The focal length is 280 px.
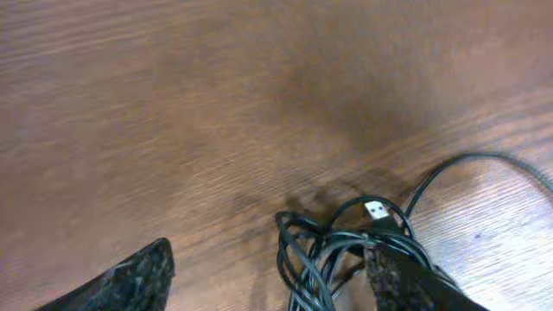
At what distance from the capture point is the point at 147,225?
177 millimetres

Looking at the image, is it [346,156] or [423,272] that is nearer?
[423,272]

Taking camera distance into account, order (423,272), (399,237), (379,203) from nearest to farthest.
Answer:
(423,272) < (399,237) < (379,203)

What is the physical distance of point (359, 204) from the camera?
188 mm

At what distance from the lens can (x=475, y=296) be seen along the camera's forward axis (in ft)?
0.61

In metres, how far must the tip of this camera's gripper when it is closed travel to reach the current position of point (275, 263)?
0.09

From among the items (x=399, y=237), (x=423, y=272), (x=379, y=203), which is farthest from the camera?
(x=379, y=203)

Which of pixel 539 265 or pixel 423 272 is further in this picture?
pixel 539 265

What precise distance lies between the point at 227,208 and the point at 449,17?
0.22 meters

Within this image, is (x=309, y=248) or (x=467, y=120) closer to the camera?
(x=309, y=248)

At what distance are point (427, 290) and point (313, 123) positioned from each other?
139 mm

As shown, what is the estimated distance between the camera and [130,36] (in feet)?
0.64

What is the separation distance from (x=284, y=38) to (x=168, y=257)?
16.5 centimetres

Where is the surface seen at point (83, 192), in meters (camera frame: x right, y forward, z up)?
(-0.124, 0.178, -0.023)

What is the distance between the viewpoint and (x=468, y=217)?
0.632ft

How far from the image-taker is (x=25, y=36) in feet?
0.62

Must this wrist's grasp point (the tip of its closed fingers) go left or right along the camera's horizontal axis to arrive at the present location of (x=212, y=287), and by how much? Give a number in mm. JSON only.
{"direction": "left", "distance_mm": 40}

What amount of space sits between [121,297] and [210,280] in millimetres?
118

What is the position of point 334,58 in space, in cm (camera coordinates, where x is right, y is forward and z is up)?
(4.2, 20.2, 7.1)

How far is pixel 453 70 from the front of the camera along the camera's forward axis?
0.21m

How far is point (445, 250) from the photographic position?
7.42 inches

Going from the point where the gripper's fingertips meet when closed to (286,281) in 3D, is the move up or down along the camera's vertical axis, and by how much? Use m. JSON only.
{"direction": "down", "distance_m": 0.043}

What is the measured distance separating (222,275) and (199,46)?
0.15 m

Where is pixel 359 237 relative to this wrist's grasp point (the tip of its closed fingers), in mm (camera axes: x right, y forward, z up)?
(50, 71, -14)

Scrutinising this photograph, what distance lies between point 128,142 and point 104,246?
0.07 metres

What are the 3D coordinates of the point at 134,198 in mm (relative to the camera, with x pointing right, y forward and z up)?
(-92, 179, -27)

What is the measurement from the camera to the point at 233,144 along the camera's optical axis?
0.19 meters
